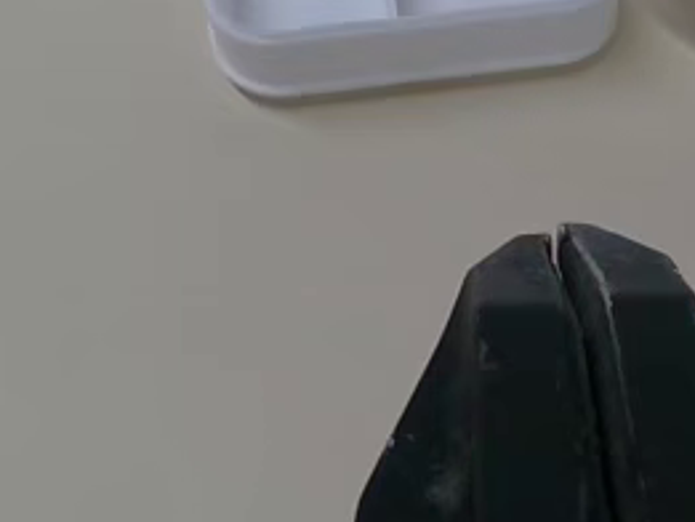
The real-world distance between the spot at column 238, row 158 and the spot at column 680, row 219 is approximately 8.4 centimeters.
The photo places the spot at column 664, row 49 at a depth of 21.2 centimeters.
In camera coordinates, the spot at column 315, row 214 has a depth of 19.6 centimeters.
The range from the camera to the spot at column 83, row 43 is 22.0 centimeters.
A string stretched from the spot at column 664, row 49 to the spot at column 315, row 214 would measure 8.2 centimeters.
The camera depth at the spot at column 238, row 158 is 20.4 centimeters.
The spot at column 296, row 142 sits 20.5 centimeters from the camera.
